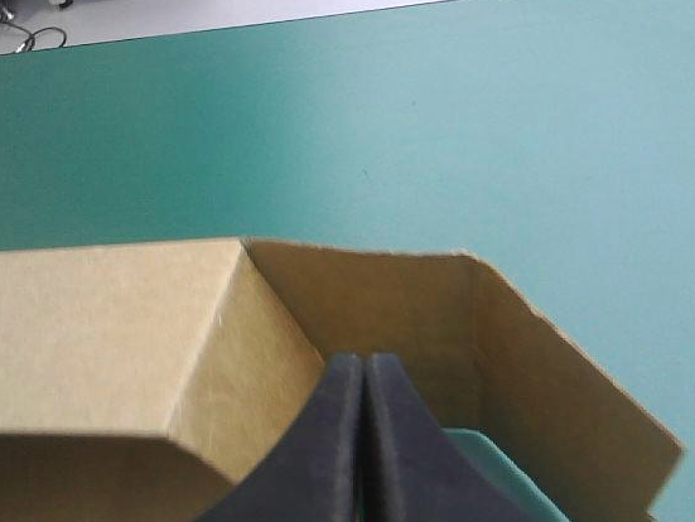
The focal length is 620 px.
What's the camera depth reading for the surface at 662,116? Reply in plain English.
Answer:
Roughly 49.3 centimetres.
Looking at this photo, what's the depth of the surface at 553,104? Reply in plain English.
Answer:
Estimated at 51.7 centimetres.
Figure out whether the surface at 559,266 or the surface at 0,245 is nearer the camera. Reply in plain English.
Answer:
It looks like the surface at 559,266 is nearer.
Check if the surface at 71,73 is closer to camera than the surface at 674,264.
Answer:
no
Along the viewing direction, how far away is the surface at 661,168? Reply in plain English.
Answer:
46.9 centimetres or so.
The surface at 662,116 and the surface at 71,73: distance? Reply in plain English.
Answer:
About 55.7 centimetres.
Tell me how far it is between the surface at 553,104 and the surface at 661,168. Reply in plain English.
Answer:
They're about 10.2 centimetres apart.
